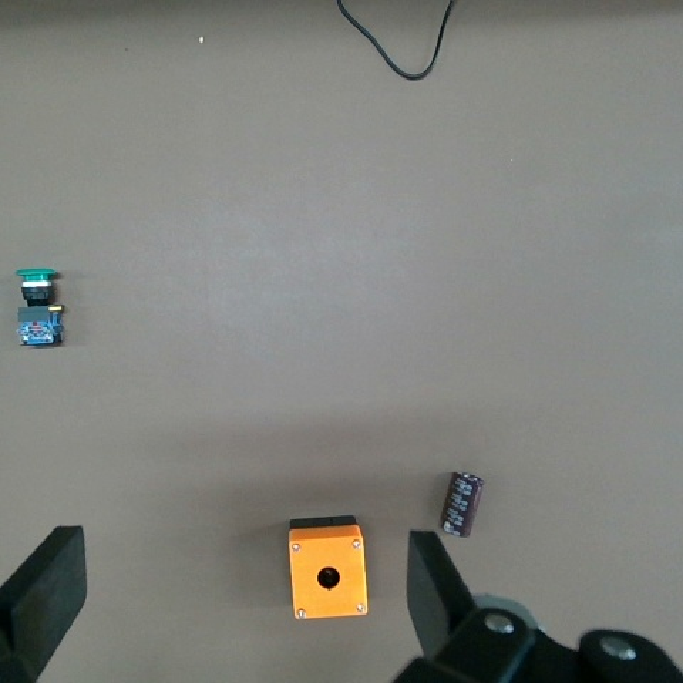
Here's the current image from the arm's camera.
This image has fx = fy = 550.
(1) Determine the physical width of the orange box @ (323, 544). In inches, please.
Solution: 2.9 in
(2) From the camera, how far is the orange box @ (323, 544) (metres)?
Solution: 0.535 m
